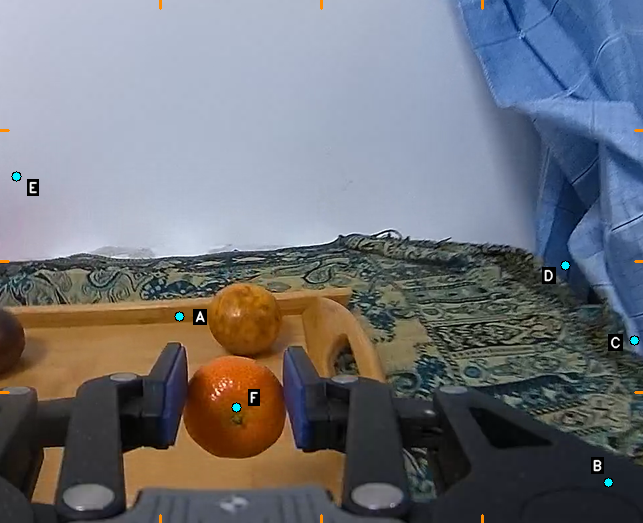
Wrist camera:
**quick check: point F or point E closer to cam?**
Point F.

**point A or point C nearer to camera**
Point A.

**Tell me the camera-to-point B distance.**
59 millimeters.

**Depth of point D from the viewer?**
681 millimeters.

